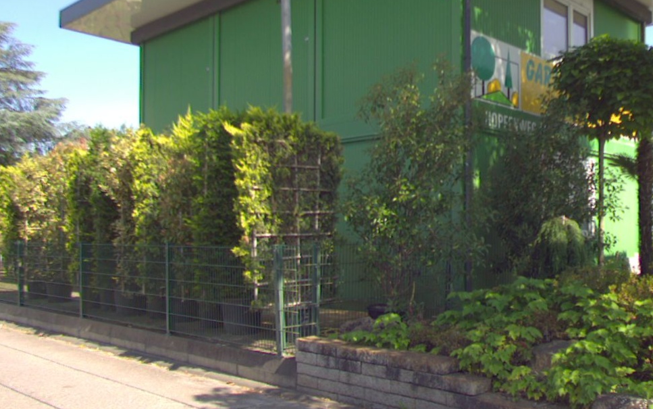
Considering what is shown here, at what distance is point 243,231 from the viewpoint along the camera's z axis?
8.14 meters

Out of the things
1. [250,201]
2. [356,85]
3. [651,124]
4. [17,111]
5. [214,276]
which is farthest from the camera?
[17,111]

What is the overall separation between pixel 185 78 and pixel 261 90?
268 centimetres

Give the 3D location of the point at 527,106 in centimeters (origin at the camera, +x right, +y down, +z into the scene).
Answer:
(304, -144, 993)

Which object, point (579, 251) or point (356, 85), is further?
point (356, 85)

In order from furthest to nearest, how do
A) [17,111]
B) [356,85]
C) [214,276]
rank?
[17,111]
[356,85]
[214,276]

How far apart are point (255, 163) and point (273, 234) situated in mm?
763

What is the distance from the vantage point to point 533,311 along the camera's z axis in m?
5.83

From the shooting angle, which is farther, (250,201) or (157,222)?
(157,222)

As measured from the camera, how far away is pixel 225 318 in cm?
780

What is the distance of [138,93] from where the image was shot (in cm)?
1559

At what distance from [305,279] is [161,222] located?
255 cm

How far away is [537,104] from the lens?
10168 mm

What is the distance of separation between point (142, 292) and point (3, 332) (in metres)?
3.32

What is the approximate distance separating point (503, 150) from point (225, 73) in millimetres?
5911

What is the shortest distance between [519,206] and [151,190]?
190 inches

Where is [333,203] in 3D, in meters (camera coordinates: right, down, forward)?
(0.10, 0.00, 7.93)

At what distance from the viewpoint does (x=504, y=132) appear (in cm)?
902

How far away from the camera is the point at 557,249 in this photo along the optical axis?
7371 mm

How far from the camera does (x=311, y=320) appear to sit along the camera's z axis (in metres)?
7.42

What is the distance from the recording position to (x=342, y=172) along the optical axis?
26.0 ft

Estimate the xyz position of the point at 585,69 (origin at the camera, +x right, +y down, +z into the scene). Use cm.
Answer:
(354, -179, 888)
